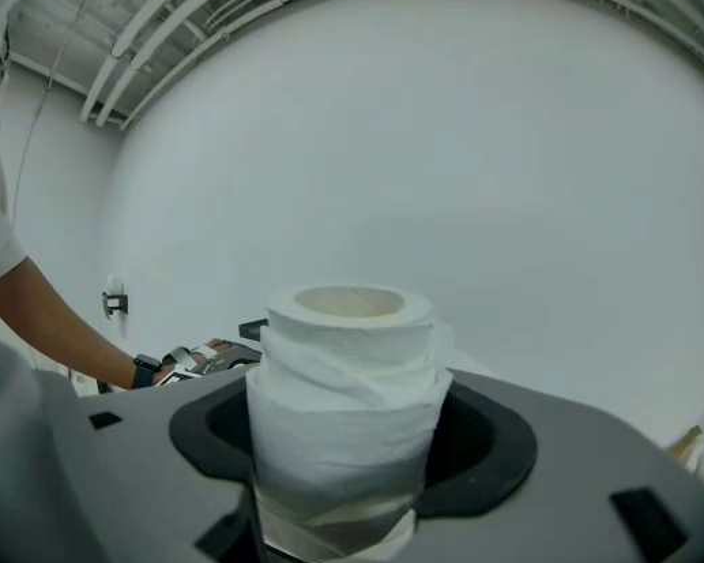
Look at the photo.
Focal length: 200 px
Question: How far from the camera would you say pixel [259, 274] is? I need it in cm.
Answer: ~45.9 centimetres

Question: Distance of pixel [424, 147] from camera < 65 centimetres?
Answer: yes

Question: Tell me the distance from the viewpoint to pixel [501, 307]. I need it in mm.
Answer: ~310 millimetres

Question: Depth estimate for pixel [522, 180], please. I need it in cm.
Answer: ~29.2 centimetres

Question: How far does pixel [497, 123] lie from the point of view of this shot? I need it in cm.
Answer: ~29.9 centimetres

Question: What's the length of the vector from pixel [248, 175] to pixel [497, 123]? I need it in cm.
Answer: ~61.7 centimetres

